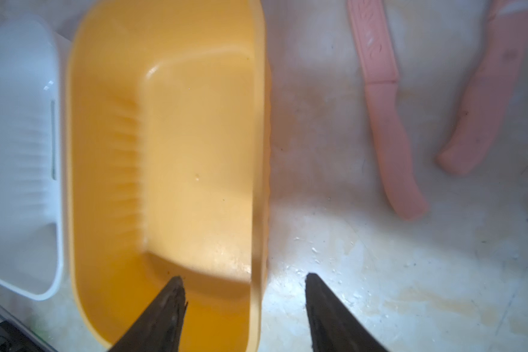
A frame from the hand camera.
How far must the arm move sideways so the gripper is aligned with the salmon-pink fruit knife at (375,50) (mm)? Return JSON. Positive means right.
=> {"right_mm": 93}
How far is it, along the gripper's heading, from the fingertips to the salmon-pink fruit knife at (375,50) (mm)? Return JSON.
=> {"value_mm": 102}
